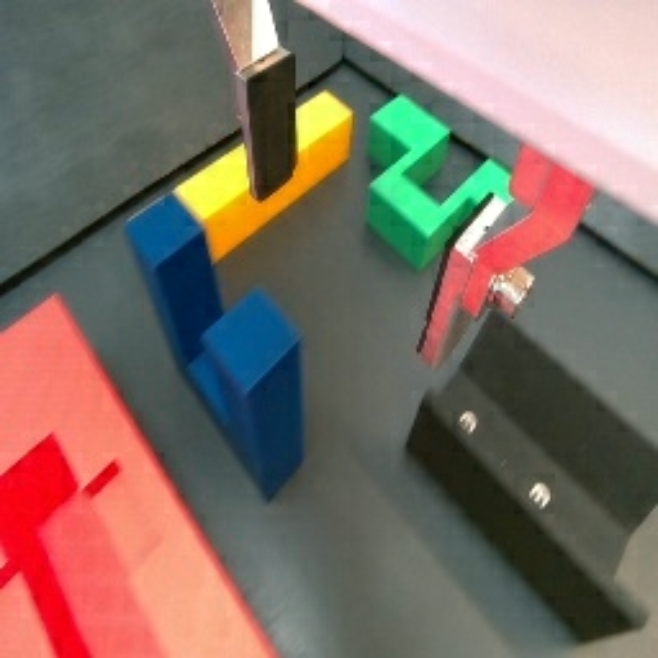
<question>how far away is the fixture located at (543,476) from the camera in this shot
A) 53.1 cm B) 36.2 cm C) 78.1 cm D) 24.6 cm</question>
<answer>D</answer>
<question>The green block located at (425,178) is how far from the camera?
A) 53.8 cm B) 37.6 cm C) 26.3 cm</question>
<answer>B</answer>
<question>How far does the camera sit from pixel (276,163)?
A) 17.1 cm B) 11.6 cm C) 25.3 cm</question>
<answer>A</answer>
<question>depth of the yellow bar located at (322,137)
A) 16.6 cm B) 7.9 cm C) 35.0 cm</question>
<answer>C</answer>
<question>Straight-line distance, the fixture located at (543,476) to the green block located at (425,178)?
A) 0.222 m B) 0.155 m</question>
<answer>A</answer>
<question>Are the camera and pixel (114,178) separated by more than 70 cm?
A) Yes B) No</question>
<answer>B</answer>
